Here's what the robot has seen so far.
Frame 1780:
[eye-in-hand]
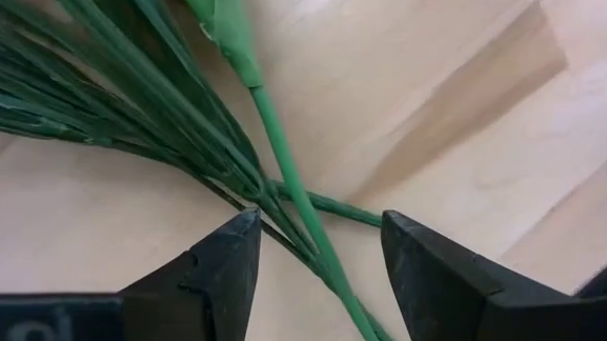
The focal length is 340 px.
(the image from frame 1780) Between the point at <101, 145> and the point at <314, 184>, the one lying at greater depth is the point at <314, 184>.
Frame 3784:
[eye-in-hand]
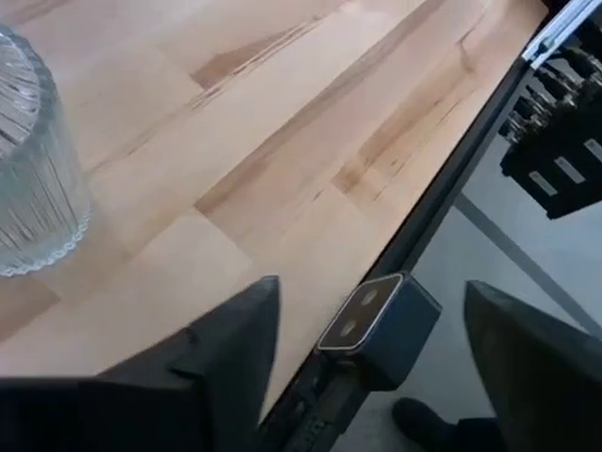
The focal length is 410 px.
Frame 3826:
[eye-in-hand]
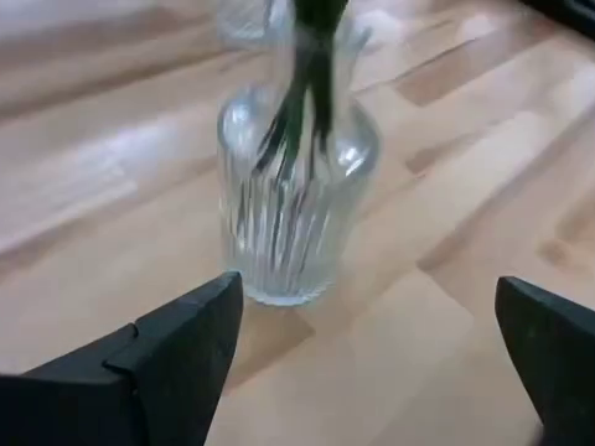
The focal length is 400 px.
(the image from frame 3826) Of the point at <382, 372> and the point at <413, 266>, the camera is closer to the point at <382, 372>.
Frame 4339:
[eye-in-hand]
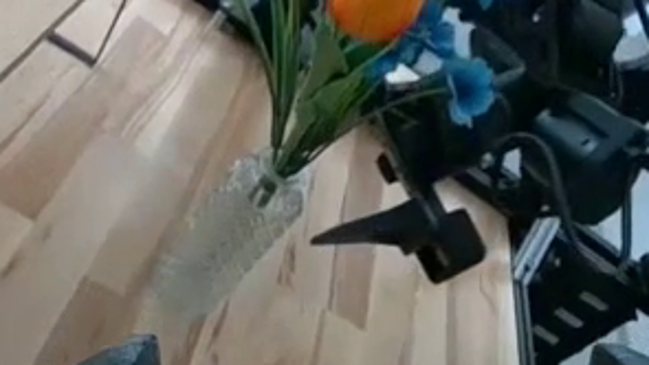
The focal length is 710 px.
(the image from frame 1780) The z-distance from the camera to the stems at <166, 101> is 10 centimeters.
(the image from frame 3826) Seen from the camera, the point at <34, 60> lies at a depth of 29 centimeters.
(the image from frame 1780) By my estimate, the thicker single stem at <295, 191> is 12 centimeters from the camera.
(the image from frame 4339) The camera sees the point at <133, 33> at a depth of 68 centimeters.
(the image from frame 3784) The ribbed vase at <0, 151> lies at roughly 12 centimeters from the camera.
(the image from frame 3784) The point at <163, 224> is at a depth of 21 centimeters.
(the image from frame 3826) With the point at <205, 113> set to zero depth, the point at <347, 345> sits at -9 centimeters.
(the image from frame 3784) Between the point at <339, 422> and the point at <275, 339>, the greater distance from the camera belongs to the point at <339, 422>.
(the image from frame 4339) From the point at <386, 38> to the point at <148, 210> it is 31 centimeters.
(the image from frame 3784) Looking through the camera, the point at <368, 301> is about 19 centimeters away.
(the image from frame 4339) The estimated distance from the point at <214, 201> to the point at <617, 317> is 67 centimeters.
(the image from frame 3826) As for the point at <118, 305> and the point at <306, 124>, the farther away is the point at <118, 305>.
